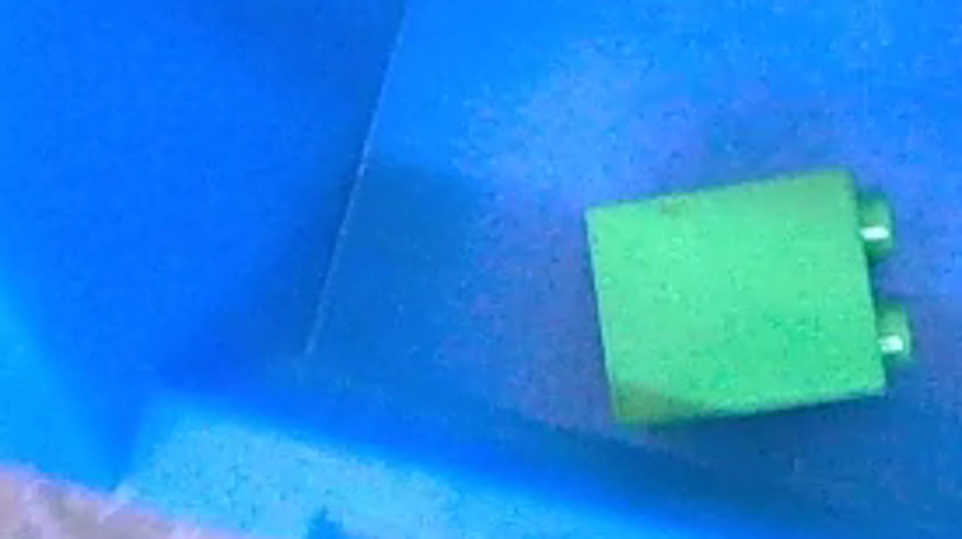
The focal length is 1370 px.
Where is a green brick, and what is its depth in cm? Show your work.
Pixel: (739, 306)
Edge pixels: (599, 319), (869, 280)
Apparent size = sqrt((869 - 599)^2 + (319 - 280)^2) = 273 px
True size ≈ 3.8 cm
Depth = focal length * true size / apparent size = 1370 * 3.8 / 273 = 19.1 cm
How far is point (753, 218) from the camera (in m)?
0.192
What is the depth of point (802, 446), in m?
0.218
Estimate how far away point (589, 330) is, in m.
0.224
